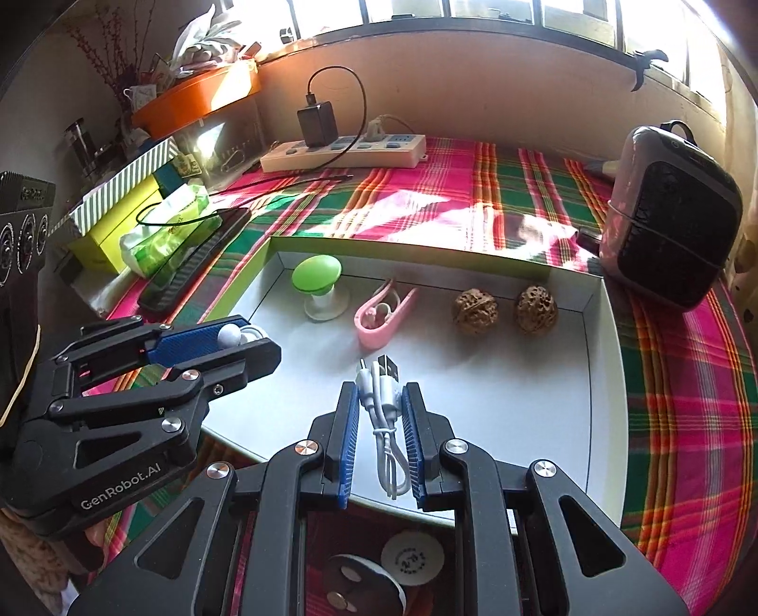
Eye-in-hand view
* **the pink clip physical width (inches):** 1
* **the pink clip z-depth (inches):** 7
